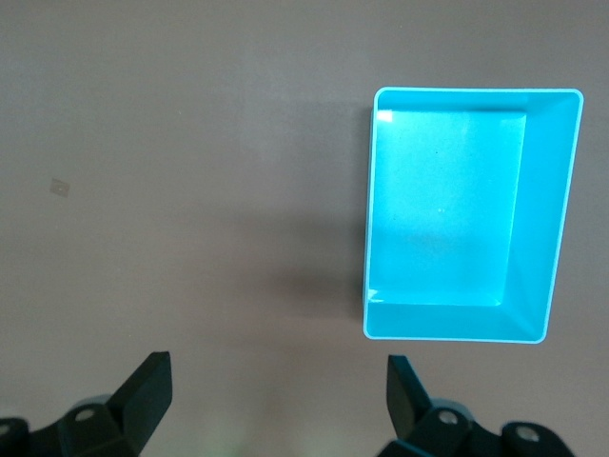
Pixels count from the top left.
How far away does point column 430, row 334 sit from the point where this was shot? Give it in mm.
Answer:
488
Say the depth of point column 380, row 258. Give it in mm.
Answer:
569
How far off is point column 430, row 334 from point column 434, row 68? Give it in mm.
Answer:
369
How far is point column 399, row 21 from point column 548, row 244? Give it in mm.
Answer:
357
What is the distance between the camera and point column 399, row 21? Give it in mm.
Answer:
506
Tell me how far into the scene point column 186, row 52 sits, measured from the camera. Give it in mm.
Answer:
526
